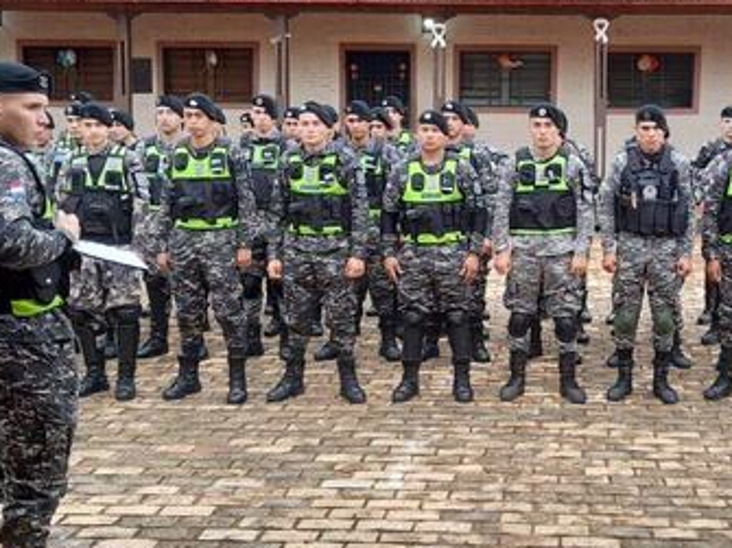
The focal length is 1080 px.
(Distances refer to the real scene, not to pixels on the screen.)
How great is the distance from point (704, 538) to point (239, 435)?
109 inches

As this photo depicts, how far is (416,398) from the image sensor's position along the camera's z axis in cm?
693

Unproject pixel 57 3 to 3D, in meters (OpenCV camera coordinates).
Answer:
(-4.74, -4.24, 17.49)

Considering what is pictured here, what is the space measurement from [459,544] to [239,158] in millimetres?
3619

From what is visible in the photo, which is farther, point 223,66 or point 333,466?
point 223,66

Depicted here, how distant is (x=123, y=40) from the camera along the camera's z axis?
58.6ft

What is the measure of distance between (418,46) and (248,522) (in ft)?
47.7

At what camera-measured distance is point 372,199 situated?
825 cm

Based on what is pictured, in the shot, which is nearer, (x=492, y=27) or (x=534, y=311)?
(x=534, y=311)

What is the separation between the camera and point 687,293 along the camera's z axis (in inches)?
433

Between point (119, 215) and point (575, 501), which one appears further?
point (119, 215)

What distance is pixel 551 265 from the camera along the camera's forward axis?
270 inches

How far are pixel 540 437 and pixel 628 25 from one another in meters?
13.3

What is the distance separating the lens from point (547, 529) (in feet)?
15.1

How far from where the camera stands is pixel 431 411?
661 centimetres

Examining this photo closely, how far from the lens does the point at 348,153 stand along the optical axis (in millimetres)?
7046

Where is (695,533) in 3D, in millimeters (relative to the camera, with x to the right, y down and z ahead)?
(1411, 1116, 4488)

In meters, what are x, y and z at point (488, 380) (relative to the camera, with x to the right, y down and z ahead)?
(0.85, 0.74, 7.39)

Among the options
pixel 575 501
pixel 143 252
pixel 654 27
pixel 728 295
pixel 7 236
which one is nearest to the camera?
pixel 7 236

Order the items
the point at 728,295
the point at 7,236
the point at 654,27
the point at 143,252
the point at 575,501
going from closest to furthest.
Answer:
the point at 7,236 → the point at 575,501 → the point at 728,295 → the point at 143,252 → the point at 654,27

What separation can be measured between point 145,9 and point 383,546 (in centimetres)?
1464

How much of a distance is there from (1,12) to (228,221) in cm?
1311

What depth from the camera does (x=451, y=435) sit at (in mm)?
6065
